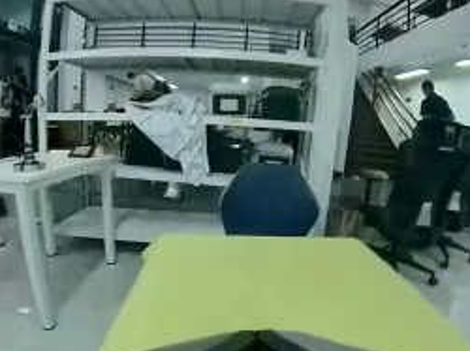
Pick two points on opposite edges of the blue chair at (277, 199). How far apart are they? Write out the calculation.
Actual span ~ 42.0 cm
Edge pixels: (220, 199), (314, 199)
Apparent span = 314 - 220 = 94 px
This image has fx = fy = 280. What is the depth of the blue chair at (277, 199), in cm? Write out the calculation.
Distance = focal length * actual span / apparent span = 280 * 42.0 / 94 = 125.1 cm
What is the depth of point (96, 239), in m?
2.183
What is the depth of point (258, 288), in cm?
58.7
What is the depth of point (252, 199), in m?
1.248
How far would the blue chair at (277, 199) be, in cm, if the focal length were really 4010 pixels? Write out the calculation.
Distance = focal length * actual span / apparent span = 4010 * 42.0 / 94 = 1791.7 cm
